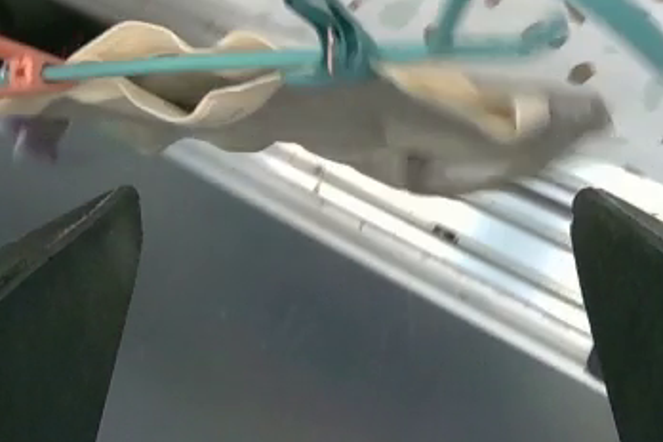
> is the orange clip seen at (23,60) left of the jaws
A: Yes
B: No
A
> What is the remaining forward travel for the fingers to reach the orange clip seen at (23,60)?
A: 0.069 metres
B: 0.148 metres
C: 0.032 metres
B
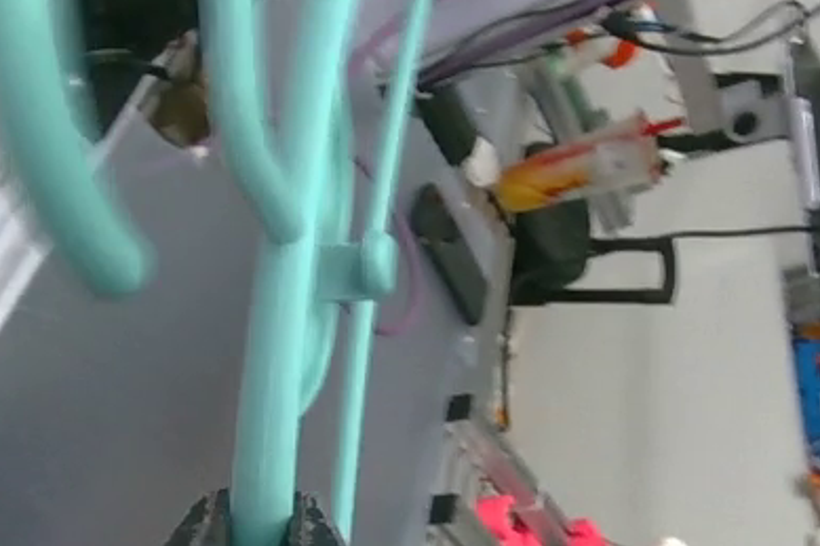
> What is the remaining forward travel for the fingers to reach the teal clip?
0.009 metres.
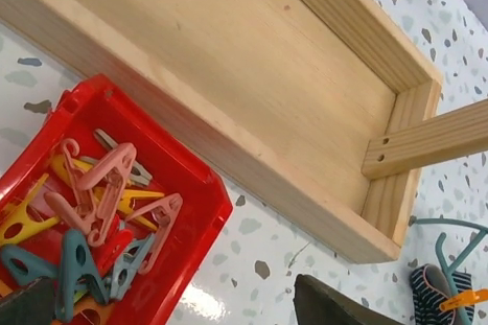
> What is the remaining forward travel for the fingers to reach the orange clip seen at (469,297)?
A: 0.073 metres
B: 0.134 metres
B
